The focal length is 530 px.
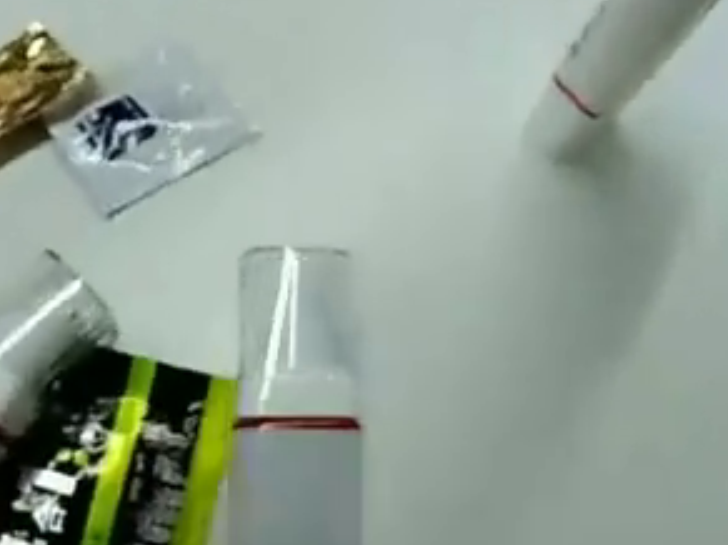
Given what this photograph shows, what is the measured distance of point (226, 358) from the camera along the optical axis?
146mm

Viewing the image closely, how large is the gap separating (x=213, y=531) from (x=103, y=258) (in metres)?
0.087

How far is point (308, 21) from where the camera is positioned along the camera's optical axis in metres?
0.225

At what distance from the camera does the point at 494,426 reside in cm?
16.4

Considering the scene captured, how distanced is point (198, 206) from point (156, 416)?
69mm

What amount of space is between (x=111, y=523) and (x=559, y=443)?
14.6cm

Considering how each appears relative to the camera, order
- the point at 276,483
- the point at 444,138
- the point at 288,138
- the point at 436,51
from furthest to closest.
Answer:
the point at 436,51
the point at 444,138
the point at 288,138
the point at 276,483

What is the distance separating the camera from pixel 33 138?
0.517ft

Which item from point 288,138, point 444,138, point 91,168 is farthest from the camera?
point 444,138

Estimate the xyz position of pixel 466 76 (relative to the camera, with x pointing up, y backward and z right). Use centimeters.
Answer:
(9.4, -24.1, 5.2)

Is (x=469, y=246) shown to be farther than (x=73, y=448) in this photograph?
Yes

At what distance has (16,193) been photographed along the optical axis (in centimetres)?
14.7

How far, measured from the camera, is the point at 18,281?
12.1cm

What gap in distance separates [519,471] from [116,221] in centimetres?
15.3

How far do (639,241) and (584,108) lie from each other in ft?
0.234

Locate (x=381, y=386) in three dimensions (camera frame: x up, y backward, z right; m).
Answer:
(-0.034, -0.158, 0.006)

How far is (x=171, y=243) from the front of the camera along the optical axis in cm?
15.6

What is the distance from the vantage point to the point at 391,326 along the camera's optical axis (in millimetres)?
168

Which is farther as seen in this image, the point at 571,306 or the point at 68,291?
the point at 571,306

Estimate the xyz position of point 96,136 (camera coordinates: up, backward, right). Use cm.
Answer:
(5.1, -16.5, -9.0)

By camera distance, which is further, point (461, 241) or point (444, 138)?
point (444, 138)

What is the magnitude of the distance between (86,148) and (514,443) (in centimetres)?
17.5

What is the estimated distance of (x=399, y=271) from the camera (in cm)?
17.8
